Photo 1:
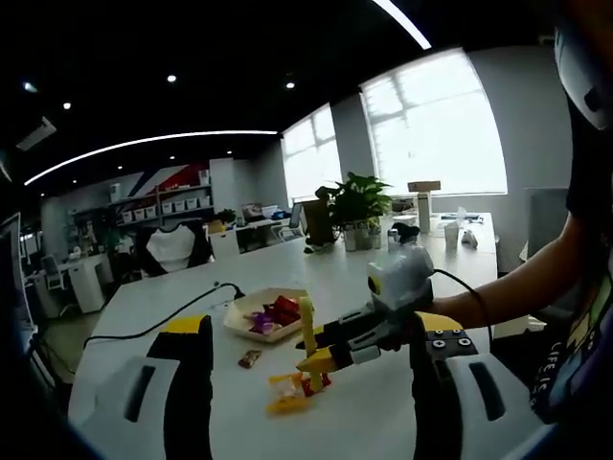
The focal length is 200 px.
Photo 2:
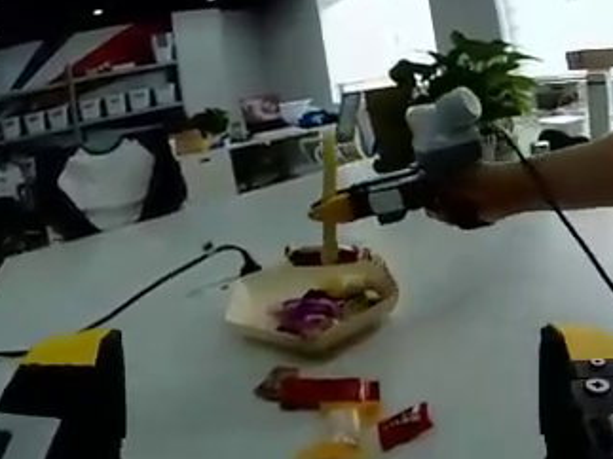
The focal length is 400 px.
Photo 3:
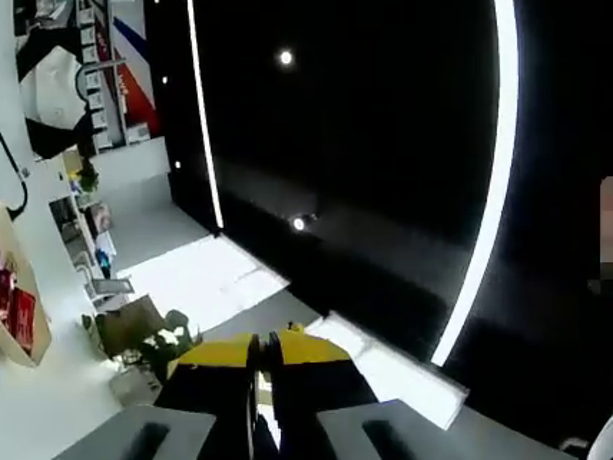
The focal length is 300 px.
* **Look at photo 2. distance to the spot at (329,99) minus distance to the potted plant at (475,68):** 3438 millimetres
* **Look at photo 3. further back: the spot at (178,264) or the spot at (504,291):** the spot at (178,264)
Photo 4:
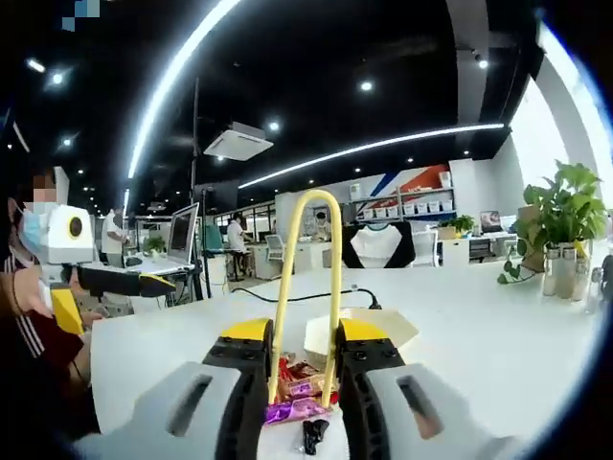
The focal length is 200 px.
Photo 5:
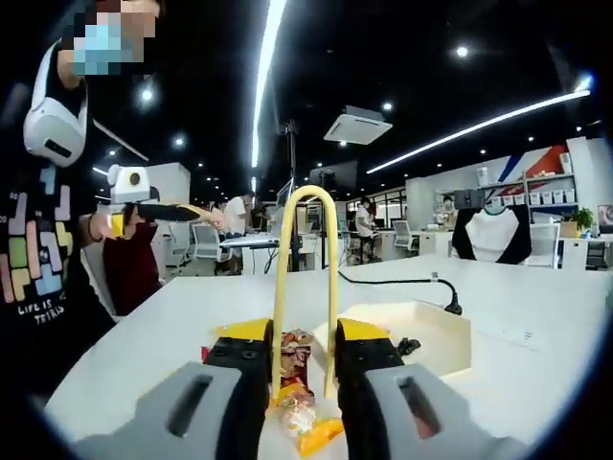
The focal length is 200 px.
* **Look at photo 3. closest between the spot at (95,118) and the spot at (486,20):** the spot at (486,20)
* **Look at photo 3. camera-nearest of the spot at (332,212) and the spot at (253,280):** the spot at (332,212)
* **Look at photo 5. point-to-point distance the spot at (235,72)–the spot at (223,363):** 2869 millimetres
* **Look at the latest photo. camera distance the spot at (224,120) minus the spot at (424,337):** 2733 millimetres
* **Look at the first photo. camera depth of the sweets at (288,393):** 200 millimetres
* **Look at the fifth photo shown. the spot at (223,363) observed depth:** 58 millimetres
